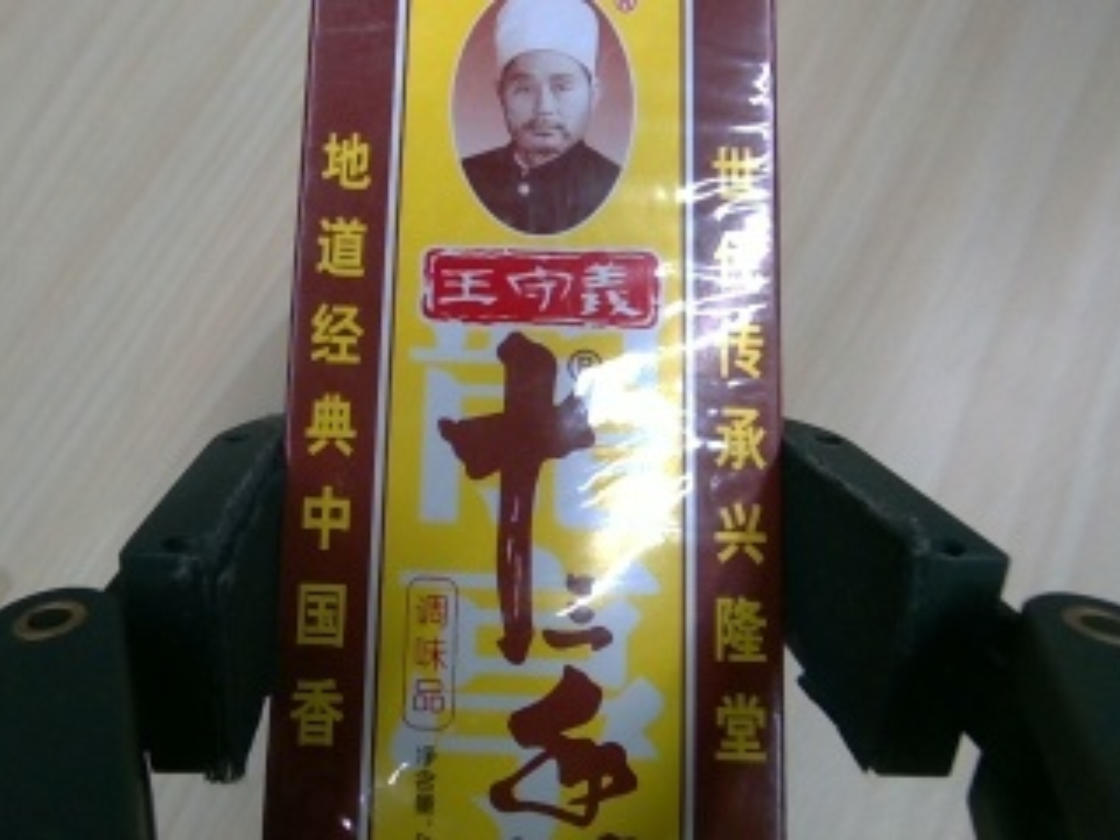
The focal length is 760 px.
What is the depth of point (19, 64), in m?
0.237
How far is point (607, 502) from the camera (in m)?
0.080
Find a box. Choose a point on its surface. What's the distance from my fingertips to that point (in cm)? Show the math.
Where the fingertips would meet: at (520, 470), depth ≈ 11.4 cm
Box: at (530, 691), depth ≈ 7.7 cm
Ahead = object depth - fingertip depth = 7.7 - 11.4 = -3.7 cm
Right of the fingertips ≈ -0.2 cm
Down from the fingertips ≈ 2.0 cm
Distance = √(ahead² + right² + down²) = √((-3.7)² + (-0.2)² + 2.0²) = 4.2 cm
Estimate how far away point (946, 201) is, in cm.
17.8
